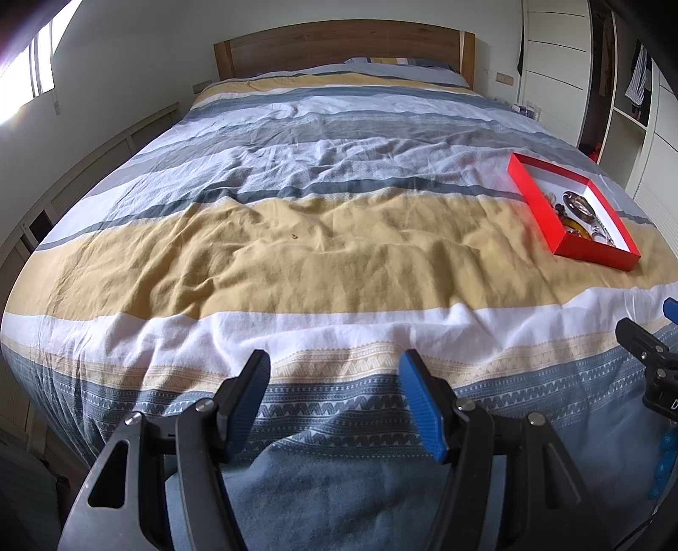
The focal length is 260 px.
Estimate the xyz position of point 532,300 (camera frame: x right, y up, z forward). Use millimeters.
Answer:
(175, -14, 183)

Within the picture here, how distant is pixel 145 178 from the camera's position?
424mm

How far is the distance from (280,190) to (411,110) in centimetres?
56.9

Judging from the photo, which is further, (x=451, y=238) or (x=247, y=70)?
(x=247, y=70)

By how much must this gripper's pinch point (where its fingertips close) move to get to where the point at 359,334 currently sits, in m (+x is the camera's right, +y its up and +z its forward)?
(0.015, 0.005, 0.025)

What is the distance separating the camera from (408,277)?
0.197 metres

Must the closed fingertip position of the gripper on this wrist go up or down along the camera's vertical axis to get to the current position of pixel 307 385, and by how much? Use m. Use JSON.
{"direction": "down", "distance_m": 0.022}

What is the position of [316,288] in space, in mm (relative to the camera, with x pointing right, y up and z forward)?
(-15, -2, 198)

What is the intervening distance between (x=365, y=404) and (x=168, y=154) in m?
0.726

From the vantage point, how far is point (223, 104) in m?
0.978

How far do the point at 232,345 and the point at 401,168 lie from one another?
31.6 cm

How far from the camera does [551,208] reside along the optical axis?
0.228 m

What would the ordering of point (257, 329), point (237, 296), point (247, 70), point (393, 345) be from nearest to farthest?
point (393, 345) < point (257, 329) < point (237, 296) < point (247, 70)

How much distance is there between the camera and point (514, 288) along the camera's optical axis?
190 millimetres

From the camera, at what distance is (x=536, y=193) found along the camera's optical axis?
0.853 ft

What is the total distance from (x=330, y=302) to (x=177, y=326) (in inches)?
5.22

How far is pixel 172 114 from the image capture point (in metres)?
1.436

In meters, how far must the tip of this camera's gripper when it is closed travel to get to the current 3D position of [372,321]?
0.058

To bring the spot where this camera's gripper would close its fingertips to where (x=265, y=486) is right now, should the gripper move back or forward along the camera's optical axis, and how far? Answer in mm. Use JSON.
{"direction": "back", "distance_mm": 29}

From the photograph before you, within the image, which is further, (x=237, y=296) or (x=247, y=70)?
(x=247, y=70)

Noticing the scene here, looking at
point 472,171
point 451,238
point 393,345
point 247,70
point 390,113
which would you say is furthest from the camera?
point 247,70

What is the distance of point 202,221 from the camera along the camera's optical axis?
0.906ft

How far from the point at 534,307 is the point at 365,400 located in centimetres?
17.5

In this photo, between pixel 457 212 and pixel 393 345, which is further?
pixel 457 212

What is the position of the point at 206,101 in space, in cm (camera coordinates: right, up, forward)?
(-70.3, 100.1, 102.8)

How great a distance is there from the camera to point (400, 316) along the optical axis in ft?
0.597

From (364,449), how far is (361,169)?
32.9 cm
